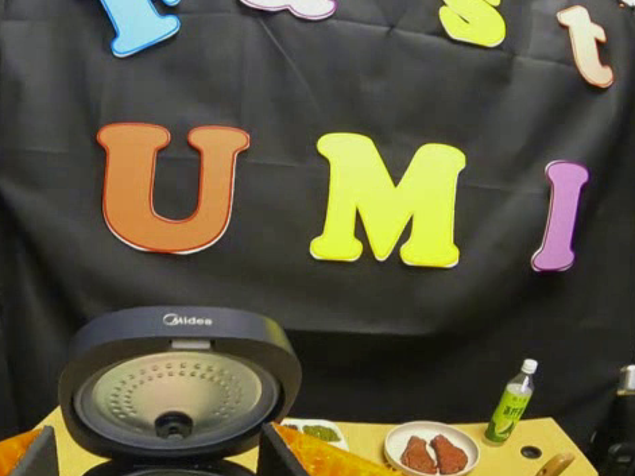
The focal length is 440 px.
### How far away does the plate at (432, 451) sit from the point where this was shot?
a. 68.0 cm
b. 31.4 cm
a

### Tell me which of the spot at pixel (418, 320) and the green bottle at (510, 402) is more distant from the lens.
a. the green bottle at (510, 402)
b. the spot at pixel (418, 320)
b

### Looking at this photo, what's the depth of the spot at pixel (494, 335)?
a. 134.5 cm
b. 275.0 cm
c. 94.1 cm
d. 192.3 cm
c

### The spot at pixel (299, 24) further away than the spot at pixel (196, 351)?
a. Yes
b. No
a

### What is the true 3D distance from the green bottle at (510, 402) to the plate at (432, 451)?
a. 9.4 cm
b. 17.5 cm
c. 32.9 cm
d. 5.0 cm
b

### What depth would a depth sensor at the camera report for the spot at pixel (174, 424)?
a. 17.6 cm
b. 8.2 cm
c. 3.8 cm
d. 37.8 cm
d

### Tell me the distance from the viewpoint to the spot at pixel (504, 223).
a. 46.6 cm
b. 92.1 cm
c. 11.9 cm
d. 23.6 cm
b

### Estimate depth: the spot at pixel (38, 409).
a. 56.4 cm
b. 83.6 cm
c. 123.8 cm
b

